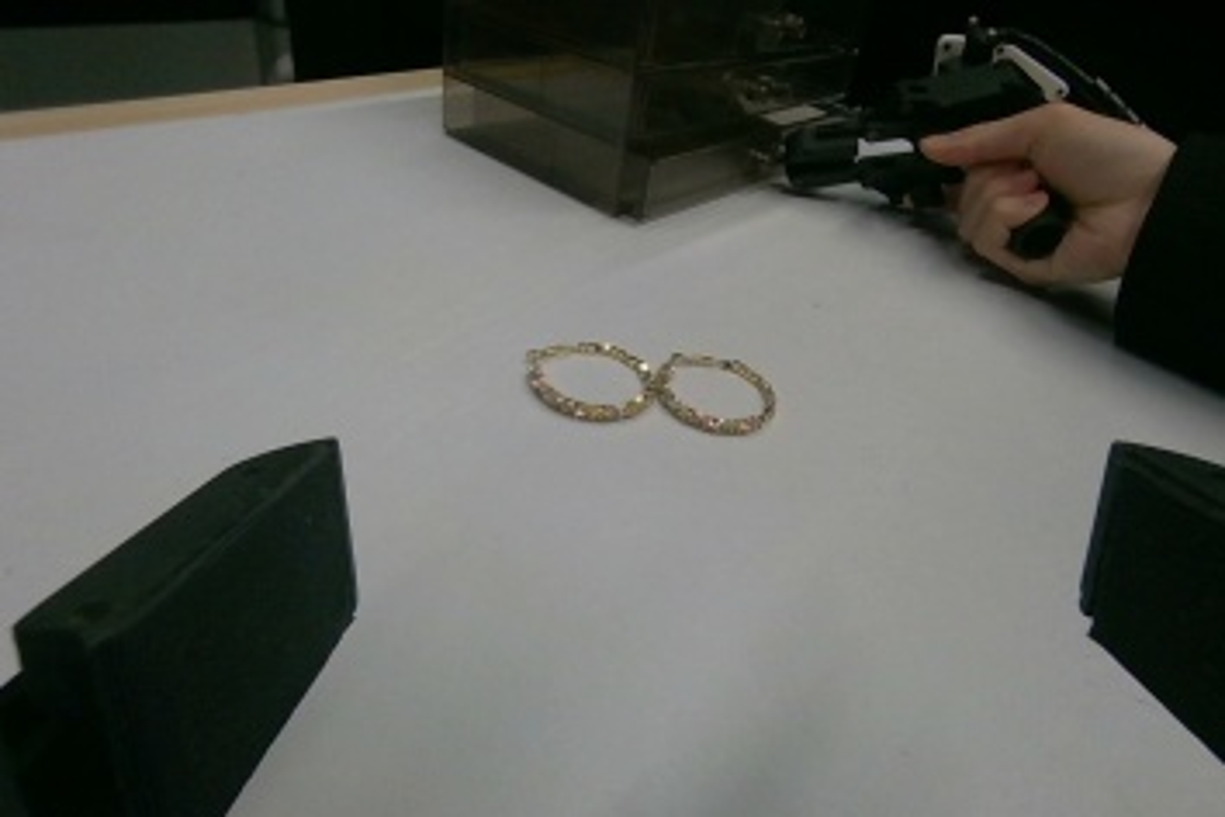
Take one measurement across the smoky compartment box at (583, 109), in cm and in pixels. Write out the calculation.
Real size ~ 22.4 cm
Edge pixels: (444, 109), (818, 109)
Apparent size = 818 - 444 = 374 px
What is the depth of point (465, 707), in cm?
16.2
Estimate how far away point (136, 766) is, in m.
0.06
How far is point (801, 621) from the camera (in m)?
0.20
